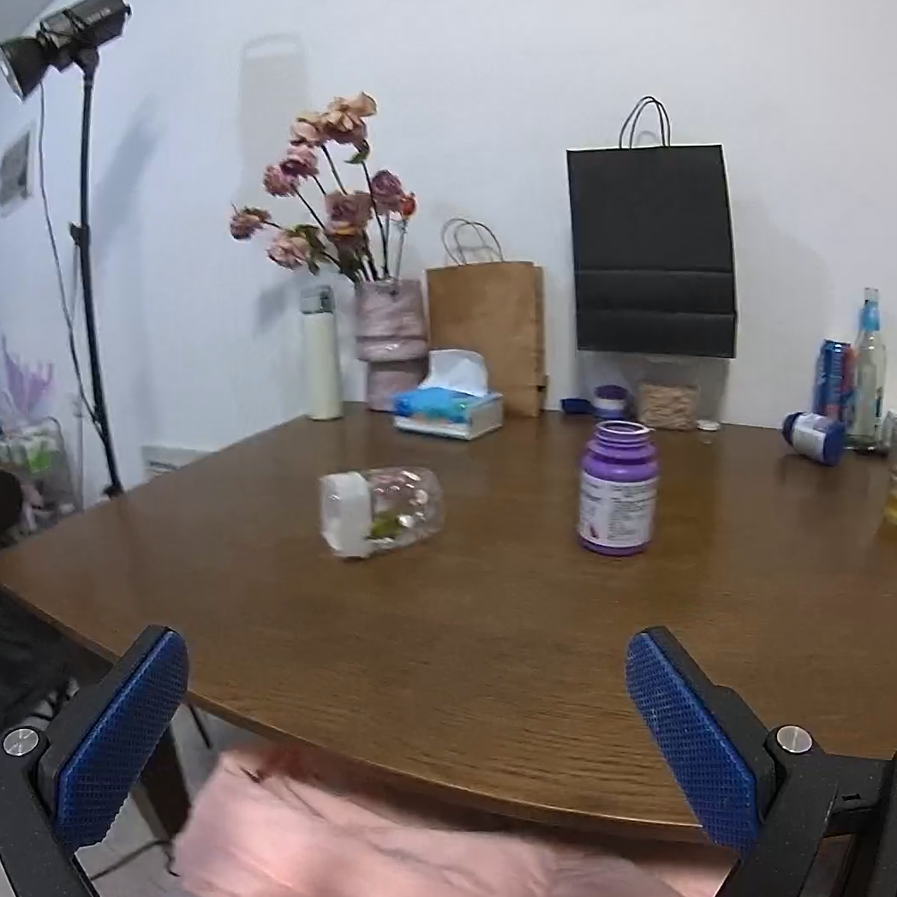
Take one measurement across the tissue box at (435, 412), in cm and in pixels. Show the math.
Physical span: about 16.2 cm
Edges: (395, 409), (503, 418)
Span in the image = sqrt((503 - 395)^2 + (418 - 409)^2) = 108 px
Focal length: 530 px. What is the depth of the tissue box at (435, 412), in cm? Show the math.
Distance = focal length * physical span / span in the image = 530 * 16.2 / 108 = 79.5 cm
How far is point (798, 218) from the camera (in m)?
0.617
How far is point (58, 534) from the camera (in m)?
0.485
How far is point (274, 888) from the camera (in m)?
0.197
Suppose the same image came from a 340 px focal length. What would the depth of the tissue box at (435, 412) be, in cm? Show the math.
Distance = focal length * physical span / span in the image = 340 * 16.2 / 108 = 51.0 cm
